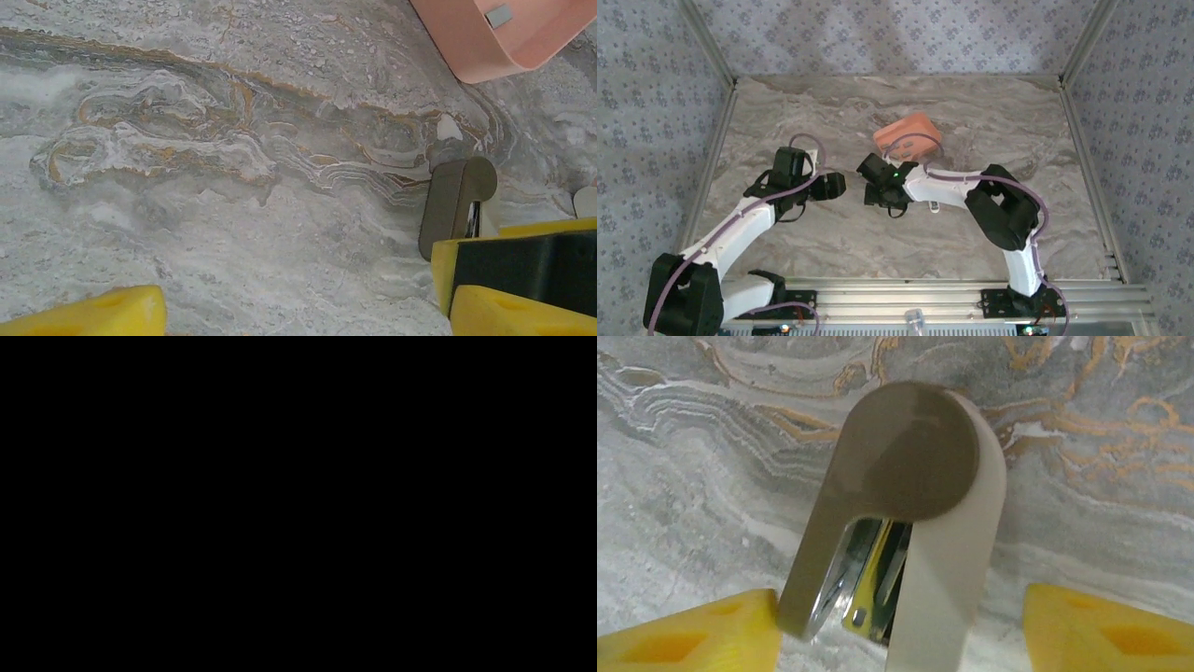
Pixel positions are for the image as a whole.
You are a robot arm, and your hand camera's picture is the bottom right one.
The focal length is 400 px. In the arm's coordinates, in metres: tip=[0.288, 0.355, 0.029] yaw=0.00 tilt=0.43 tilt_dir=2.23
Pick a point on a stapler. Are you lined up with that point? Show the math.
Stapler: pixel (917, 456)
Spot straight below the gripper: (902, 605)
Gap right in the image ~ 0.009 m
Gap up in the image ~ 0.038 m
Image right, in the arm's axes = (cos(yaw), sin(yaw)) = (cos(0.00), sin(0.00)) = (1.000, 0.000)
Image up, in the arm's axes = (-sin(yaw), cos(yaw)) = (0.000, 1.000)
Move = gap right * image right + gap up * image up = 0.009 * (1.000, 0.000) + 0.038 * (0.000, 1.000) = (0.009, 0.038) m
Target = tip + move = (0.288, 0.355) + (0.009, 0.038) = (0.297, 0.393) m
Length of the move = sqrt(0.009**2 + 0.038**2) = 0.039 m
Lined up (within 0.02 m)? 0.039 >= 0.02, so no
